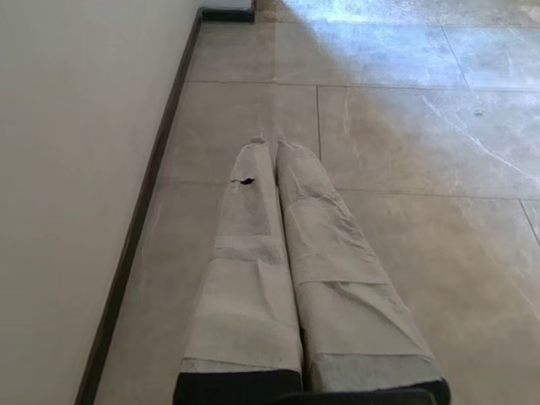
Say whether point column 217, row 66 is located less than 2.2 m from the camera that shot this. Write 1 for yes and 0 for no.
Answer:
1
Say whether the floor tiles seen at column 466, row 265 is located less than 0.44 m from the camera that shot this. Write 1 for yes and 0 for no.
Answer:
0
Say whether point column 11, row 348 is located less than 1 m from the camera that shot this. Write 1 for yes and 0 for no.
Answer:
1
Say whether point column 316, row 142 is located less than 0.6 m from the camera that shot this. Write 1 for yes and 0 for no.
Answer:
0
Say whether point column 184, row 23 is located less than 2 m from the camera that shot this. Write 1 for yes and 0 for no.
Answer:
1
Say whether point column 126, row 99 is located less than 0.7 m from the camera that shot this. Write 1 for yes and 0 for no.
Answer:
0
Looking at this photo, what's the depth of point column 452, row 28, in metres? Number only.
Answer:
1.61
Please tell me the depth of point column 492, row 70 as seen from the camera. In metres, please. Number only.
Answer:
1.43
